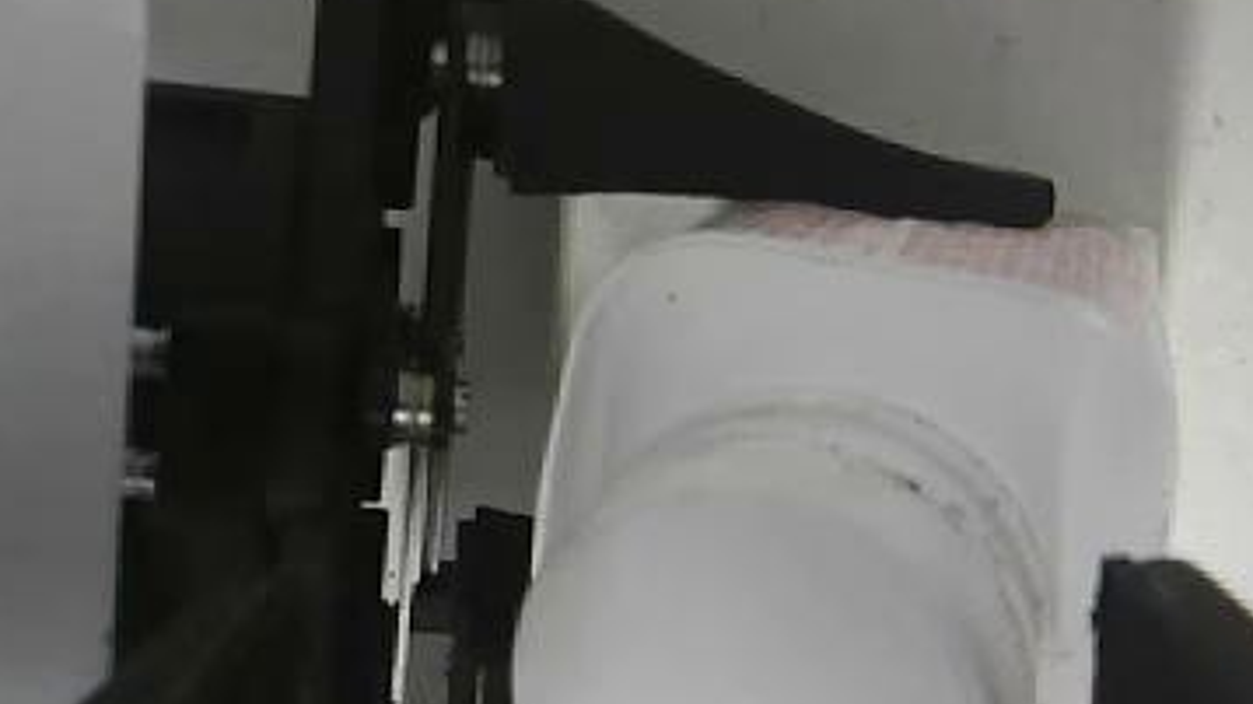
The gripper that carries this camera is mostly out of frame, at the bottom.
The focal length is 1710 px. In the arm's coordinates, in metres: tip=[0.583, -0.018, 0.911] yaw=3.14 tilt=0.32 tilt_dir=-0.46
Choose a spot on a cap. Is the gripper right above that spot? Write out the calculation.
Cap: pixel (768, 691)
Spot straight below the gripper: (706, 694)
Error right in the image ~ 0.005 m
Error up in the image ~ 0.001 m
Image right, in the arm's axes = (cos(yaw), sin(yaw)) = (cos(3.14), sin(3.14)) = (-1.000, 0.002)
Image up, in the arm's axes = (-sin(yaw), cos(yaw)) = (-0.002, -1.000)
Move = error right * image right + error up * image up = 0.005 * (-1.000, 0.002) + 0.001 * (-0.002, -1.000) = (-0.005, -0.001) m
Target = tip + move = (0.583, -0.018) + (-0.005, -0.001) = (0.578, -0.019) m
Distance to move = sqrt((-0.005)**2 + (-0.001)**2) = 0.005 m
Lined up (within 0.02 m)? 0.005 < 0.02, so yes
